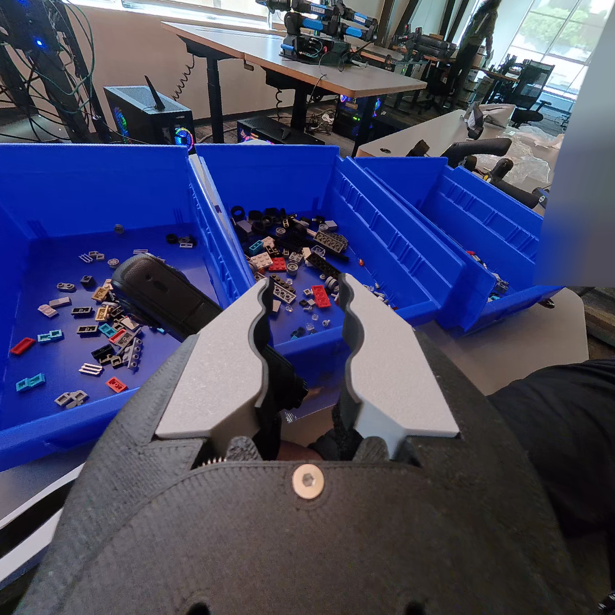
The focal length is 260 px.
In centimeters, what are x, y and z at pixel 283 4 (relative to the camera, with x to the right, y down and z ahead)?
(-14.2, -178.3, 151.8)

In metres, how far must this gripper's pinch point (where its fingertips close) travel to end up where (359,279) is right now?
0.23

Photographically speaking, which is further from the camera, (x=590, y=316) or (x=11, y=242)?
(x=590, y=316)

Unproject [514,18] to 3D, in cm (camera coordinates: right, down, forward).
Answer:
(344.9, -481.5, 429.8)

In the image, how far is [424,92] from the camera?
14.921 ft

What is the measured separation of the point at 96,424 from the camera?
0.558 feet

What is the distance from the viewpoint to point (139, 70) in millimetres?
2024

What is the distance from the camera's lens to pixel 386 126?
2030 millimetres

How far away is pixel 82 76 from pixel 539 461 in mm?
2491

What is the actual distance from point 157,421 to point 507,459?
0.08m

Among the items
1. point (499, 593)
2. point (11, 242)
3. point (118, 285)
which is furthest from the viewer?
point (11, 242)

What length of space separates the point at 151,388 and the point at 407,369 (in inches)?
2.97

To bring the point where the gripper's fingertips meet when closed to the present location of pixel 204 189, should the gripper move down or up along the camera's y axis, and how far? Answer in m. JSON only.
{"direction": "up", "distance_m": 0.107}

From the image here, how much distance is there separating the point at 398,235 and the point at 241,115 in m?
3.51

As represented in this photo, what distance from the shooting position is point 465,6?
4664 millimetres

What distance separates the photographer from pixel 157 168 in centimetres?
32.2

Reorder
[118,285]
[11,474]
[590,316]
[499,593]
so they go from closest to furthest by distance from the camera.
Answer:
[499,593] → [118,285] → [11,474] → [590,316]

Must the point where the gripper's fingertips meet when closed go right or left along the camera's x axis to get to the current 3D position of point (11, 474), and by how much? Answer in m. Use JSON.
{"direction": "left", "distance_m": 0.207}

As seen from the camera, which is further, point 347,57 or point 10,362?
point 347,57

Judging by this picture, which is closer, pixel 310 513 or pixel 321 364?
pixel 310 513

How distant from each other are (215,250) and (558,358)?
1.491 feet

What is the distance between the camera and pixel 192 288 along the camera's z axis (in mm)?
137

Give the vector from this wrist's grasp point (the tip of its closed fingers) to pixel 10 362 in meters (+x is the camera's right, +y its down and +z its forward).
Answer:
(-0.258, 0.064, 0.072)

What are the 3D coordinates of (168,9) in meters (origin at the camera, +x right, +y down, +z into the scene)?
(-1.079, -2.318, 2.005)

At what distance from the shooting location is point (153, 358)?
249mm

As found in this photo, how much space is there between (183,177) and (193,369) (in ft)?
1.15

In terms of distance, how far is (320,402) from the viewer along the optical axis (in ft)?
0.82
